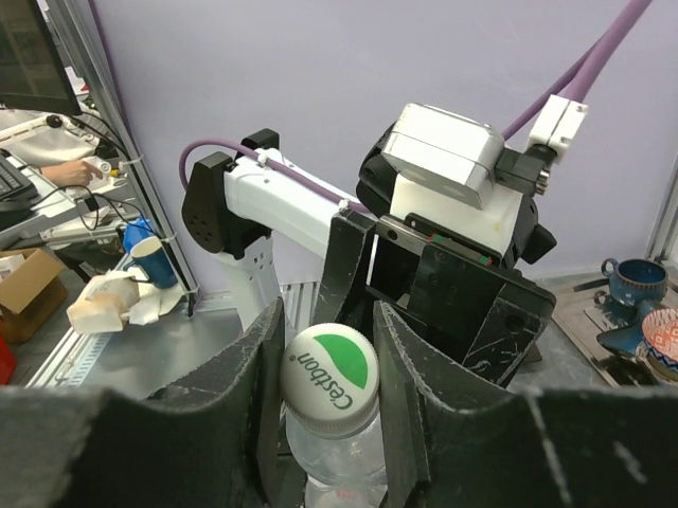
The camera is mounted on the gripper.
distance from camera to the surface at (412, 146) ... 0.160 m
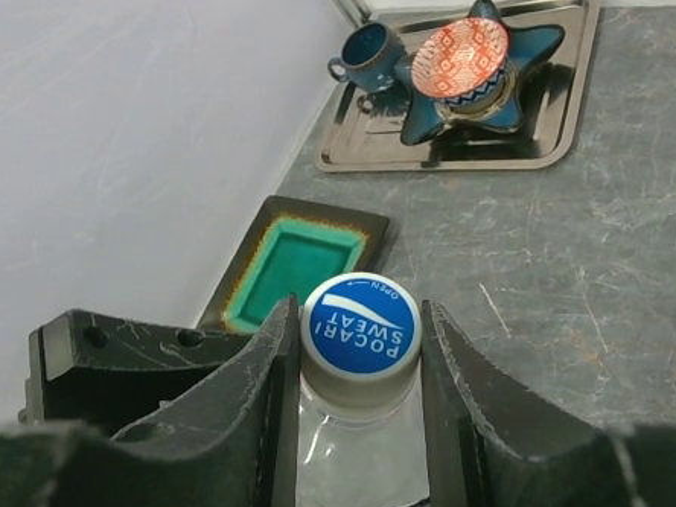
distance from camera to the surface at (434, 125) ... 0.693 m
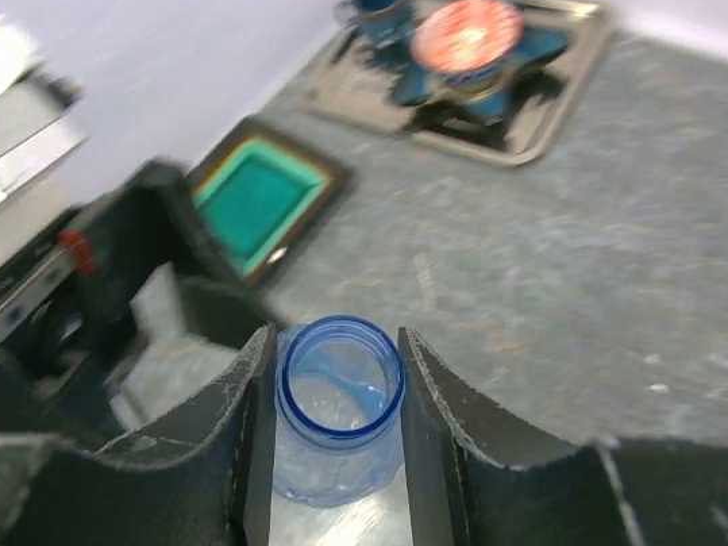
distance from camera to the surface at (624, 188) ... 0.537 m
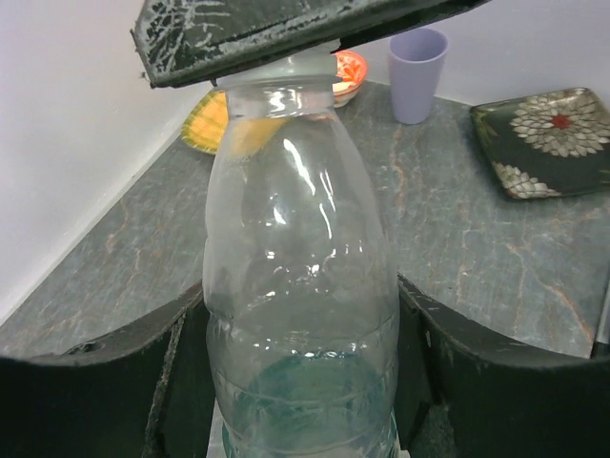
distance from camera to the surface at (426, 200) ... 0.546 m
